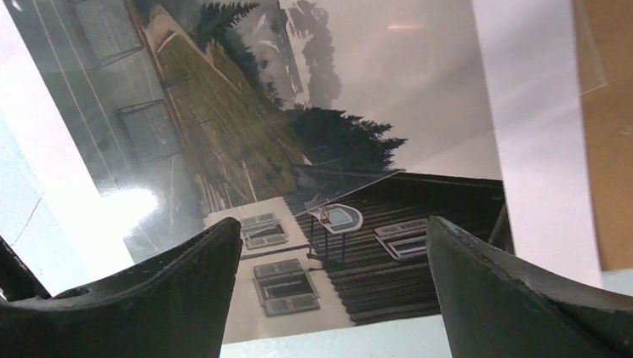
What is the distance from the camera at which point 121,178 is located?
0.722 feet

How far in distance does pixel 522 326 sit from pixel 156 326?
0.254ft

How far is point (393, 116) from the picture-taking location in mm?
177

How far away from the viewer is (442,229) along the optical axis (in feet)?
0.41

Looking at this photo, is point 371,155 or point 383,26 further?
point 371,155

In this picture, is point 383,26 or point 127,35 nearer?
point 383,26

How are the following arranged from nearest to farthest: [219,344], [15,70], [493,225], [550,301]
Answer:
1. [550,301]
2. [219,344]
3. [493,225]
4. [15,70]

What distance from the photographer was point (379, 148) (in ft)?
0.60

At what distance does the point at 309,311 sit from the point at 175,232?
0.09 m

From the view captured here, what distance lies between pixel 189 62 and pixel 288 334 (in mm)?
171

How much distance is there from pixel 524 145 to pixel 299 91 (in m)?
0.11

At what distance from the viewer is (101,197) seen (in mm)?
228

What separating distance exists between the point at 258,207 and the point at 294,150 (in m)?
0.04

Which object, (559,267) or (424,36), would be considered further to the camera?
(559,267)

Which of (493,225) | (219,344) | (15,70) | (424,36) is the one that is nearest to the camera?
(219,344)

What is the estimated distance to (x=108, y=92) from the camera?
203 millimetres

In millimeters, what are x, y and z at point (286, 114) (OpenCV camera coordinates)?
(-15, -33, 188)

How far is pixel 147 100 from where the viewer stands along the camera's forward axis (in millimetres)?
200

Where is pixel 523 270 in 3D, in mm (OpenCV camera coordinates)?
(51, 22, 86)

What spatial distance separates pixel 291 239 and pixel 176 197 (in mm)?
71

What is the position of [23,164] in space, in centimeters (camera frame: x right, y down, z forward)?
(-18.1, -0.9, 23.4)

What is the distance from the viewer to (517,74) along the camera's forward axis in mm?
160

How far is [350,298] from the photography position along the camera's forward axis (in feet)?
0.70
